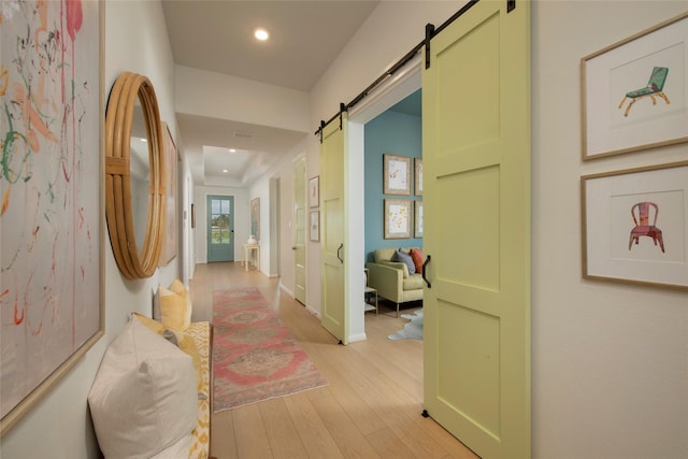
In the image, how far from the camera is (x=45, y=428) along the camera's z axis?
0.66m

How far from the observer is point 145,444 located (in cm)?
87

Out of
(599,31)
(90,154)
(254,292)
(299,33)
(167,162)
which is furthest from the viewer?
(254,292)

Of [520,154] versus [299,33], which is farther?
[299,33]

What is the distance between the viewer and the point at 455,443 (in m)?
1.61

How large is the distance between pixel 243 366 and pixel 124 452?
1751 millimetres

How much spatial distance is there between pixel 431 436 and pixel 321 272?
6.84 feet

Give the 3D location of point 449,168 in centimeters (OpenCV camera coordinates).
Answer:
(61, -35, 163)

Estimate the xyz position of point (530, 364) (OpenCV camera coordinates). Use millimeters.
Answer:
(852, 619, 1291)

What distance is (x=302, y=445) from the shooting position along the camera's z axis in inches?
63.7

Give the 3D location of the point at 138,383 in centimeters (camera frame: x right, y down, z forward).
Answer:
(-61, 45, 83)

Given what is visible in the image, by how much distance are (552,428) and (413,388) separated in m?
1.06

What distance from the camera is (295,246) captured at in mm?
4773

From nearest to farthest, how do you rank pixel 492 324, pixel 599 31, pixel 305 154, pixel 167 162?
pixel 599 31
pixel 492 324
pixel 167 162
pixel 305 154

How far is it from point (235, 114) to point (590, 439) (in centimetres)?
395

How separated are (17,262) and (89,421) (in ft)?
2.24

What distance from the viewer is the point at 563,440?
1189mm

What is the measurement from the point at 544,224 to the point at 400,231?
3.49m

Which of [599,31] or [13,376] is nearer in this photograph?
[13,376]

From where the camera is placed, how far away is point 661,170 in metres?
0.92

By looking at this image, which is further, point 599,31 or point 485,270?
point 485,270

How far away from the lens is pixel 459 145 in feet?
5.21

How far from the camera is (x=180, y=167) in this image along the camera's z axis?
13.2 ft
